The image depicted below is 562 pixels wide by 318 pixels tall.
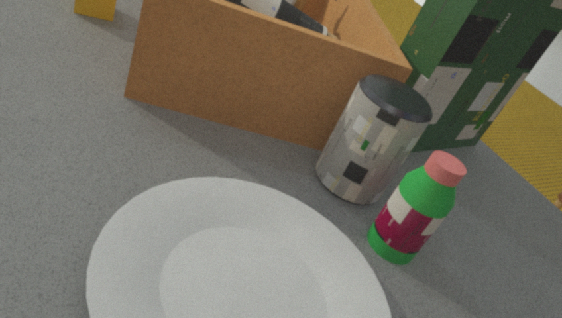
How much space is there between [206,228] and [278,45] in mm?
187

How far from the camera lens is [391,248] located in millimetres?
412

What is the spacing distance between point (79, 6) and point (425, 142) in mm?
451

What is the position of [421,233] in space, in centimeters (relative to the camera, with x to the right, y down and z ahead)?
(11.7, 6.2, 39.8)

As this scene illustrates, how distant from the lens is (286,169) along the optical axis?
47.2cm

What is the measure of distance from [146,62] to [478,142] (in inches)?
19.54

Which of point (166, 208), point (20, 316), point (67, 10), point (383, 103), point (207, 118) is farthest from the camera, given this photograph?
point (67, 10)

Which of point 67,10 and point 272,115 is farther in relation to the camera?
point 67,10

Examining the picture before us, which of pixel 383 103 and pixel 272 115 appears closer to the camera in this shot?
pixel 383 103

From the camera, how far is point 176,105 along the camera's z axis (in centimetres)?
47.7

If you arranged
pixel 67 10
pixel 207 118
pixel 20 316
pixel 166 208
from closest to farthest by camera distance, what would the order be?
pixel 20 316
pixel 166 208
pixel 207 118
pixel 67 10

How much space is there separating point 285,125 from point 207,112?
3.24 inches

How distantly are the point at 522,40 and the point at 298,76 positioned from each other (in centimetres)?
28.3

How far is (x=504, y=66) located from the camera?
0.57m

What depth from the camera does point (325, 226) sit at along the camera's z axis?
1.319 ft

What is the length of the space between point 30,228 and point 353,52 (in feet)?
1.02

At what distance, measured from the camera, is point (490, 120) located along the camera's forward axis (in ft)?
2.15

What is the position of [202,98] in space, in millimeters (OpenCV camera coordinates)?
(-78, -60, 475)

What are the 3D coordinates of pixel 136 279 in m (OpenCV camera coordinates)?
(-0.092, 0.076, 0.301)

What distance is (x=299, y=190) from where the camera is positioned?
0.45 metres

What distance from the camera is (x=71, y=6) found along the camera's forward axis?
0.58m

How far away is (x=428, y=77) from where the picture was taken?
50.5 cm

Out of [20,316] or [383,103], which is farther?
[383,103]
